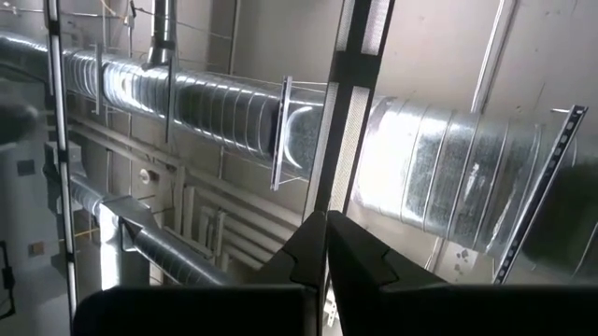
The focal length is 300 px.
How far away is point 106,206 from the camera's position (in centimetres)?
293.1

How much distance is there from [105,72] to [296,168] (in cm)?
208.9

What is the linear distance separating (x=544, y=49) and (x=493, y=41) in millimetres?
219

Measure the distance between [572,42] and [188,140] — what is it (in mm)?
2655

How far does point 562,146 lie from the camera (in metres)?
1.108

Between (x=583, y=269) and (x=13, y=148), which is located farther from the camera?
(x=13, y=148)

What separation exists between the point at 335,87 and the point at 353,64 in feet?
0.365

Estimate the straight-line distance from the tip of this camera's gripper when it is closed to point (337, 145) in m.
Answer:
1.202

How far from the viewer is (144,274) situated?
3273 millimetres

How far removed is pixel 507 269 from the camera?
1285mm

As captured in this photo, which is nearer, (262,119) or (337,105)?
(337,105)

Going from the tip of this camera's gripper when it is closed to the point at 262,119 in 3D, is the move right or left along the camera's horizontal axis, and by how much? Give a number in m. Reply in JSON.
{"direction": "left", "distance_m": 0.252}

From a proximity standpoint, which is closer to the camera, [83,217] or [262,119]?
[262,119]

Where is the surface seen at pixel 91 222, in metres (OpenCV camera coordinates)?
(-2.309, 0.567, 3.294)

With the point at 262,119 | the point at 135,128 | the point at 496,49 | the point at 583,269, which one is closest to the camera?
the point at 583,269

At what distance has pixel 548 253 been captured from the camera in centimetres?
121.3

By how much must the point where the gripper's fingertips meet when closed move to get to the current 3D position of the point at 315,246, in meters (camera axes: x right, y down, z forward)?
(-0.007, 0.000, -0.034)

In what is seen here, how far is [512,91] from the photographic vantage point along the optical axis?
1516 millimetres

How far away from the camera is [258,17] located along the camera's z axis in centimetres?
220.8

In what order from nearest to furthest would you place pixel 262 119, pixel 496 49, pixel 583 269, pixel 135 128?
1. pixel 583 269
2. pixel 496 49
3. pixel 262 119
4. pixel 135 128

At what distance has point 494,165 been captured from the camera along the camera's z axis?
49.14 inches

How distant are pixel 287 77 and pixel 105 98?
2.069m

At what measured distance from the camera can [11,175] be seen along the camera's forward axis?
10.884ft

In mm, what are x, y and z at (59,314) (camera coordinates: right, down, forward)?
(-2878, 1704, 3562)

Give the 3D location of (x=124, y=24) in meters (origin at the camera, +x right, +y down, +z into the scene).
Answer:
(-1.654, -1.374, 2.807)

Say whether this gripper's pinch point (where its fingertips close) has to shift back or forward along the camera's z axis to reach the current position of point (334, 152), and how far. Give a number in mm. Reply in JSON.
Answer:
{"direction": "forward", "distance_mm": 1204}

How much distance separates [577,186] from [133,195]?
3637 millimetres
